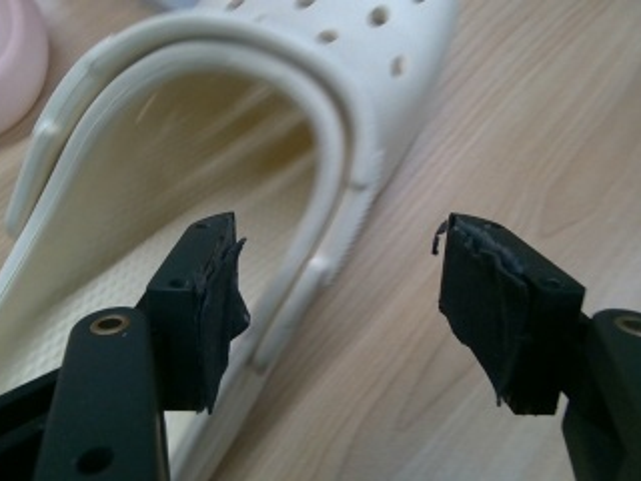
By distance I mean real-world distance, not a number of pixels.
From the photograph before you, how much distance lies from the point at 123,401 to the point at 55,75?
207 mm

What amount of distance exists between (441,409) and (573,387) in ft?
0.359

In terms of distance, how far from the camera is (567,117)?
8.90 inches

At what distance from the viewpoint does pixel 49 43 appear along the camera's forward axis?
0.207 meters

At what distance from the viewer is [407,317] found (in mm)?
186

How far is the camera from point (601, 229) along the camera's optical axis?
20.9cm

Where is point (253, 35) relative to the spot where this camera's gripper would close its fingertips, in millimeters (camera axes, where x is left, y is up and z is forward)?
(23, 65, 6)

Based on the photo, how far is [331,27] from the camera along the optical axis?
0.143 meters

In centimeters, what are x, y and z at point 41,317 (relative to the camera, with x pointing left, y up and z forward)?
(11.3, -3.1, 16.9)

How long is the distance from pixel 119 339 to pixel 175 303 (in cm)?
1.1

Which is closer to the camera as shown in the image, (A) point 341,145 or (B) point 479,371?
(A) point 341,145

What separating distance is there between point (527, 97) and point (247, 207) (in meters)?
0.154

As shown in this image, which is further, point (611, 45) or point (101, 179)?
point (611, 45)

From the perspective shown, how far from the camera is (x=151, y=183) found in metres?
0.182

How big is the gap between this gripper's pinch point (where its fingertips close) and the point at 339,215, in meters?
0.017

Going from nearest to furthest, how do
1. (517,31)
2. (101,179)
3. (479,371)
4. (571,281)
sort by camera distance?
(571,281)
(101,179)
(479,371)
(517,31)

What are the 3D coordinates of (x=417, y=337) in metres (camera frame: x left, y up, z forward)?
(-0.040, -0.041, 0.183)

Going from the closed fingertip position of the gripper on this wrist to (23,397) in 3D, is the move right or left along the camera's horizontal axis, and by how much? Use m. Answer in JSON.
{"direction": "left", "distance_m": 0.049}

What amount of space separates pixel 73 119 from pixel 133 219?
54mm

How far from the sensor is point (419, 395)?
0.579ft

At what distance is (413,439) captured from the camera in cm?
17.1

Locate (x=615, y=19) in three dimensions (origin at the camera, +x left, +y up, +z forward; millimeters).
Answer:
(-165, 124, 250)

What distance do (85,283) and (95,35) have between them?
0.128 m

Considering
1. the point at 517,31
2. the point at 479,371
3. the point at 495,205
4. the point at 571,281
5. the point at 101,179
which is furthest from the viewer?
the point at 517,31

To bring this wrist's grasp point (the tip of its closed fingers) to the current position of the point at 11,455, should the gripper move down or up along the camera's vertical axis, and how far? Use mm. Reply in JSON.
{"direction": "down", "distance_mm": 23}

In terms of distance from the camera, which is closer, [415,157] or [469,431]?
[469,431]

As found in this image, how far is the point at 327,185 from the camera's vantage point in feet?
0.397
